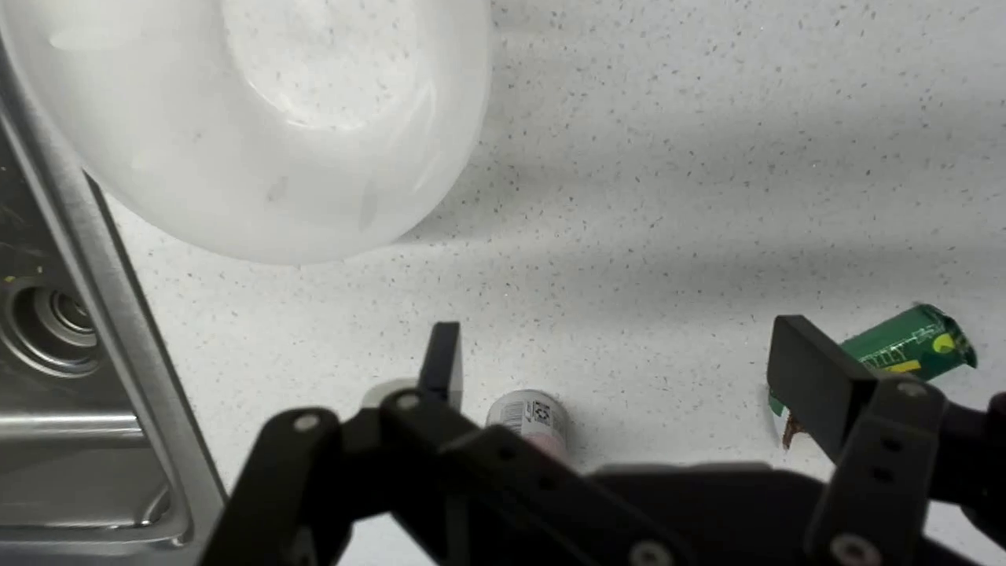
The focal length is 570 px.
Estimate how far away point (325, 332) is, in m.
0.39
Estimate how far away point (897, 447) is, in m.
0.09
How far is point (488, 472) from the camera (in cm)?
8.6
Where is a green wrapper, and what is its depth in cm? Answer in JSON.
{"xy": [915, 347], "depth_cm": 34.4}
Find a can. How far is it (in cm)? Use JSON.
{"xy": [518, 411], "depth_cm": 37.8}
